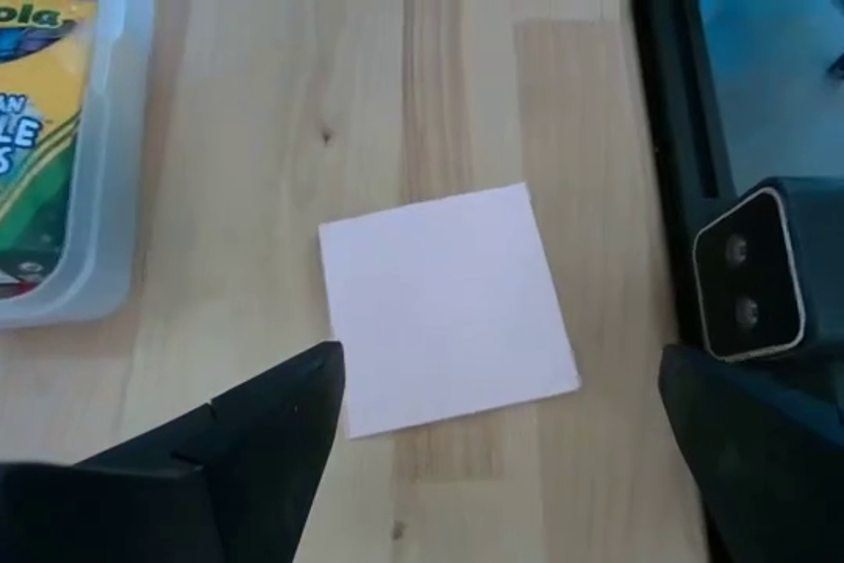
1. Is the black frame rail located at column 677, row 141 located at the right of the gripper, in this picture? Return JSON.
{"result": true}
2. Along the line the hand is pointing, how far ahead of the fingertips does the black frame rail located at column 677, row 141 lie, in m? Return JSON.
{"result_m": 0.104}
